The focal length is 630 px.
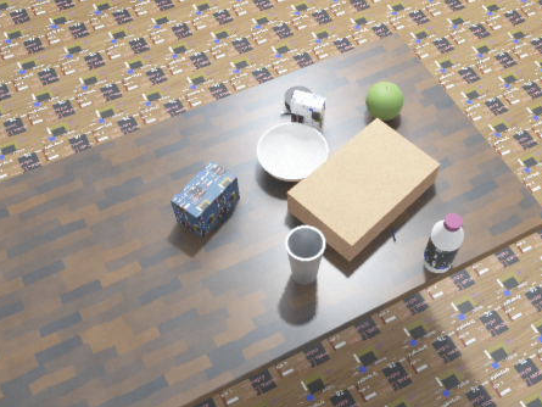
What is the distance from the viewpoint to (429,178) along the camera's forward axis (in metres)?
1.219

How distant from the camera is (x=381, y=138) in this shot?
125.5 cm

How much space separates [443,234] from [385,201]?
14.8 cm

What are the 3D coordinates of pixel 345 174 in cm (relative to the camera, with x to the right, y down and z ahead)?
(14.3, -5.5, 120.8)

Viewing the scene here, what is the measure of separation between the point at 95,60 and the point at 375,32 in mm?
1021

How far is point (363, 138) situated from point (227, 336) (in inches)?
18.72

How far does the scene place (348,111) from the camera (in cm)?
137.5

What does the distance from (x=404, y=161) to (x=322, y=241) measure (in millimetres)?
269

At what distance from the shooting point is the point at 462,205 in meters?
1.233

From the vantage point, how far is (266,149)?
51.15 inches

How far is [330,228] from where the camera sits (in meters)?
1.144

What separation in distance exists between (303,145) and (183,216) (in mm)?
300

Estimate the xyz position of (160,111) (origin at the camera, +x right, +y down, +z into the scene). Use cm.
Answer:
(-37.2, -30.8, 221.1)

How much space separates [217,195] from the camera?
1174 mm

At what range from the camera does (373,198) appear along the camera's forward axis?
1.177 metres

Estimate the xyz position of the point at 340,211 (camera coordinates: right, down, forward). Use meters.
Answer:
(0.129, 0.014, 1.163)

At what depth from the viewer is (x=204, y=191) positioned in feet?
3.871

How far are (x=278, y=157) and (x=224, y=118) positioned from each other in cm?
15.6
